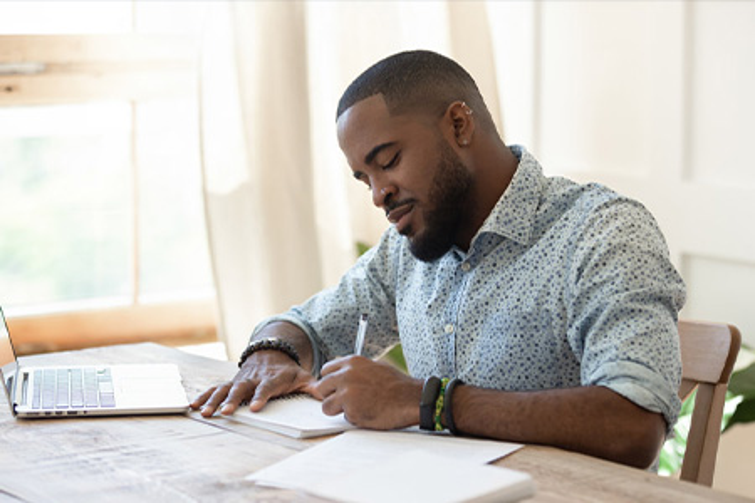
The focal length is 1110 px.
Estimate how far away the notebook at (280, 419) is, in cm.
160.1
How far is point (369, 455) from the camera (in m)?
1.38
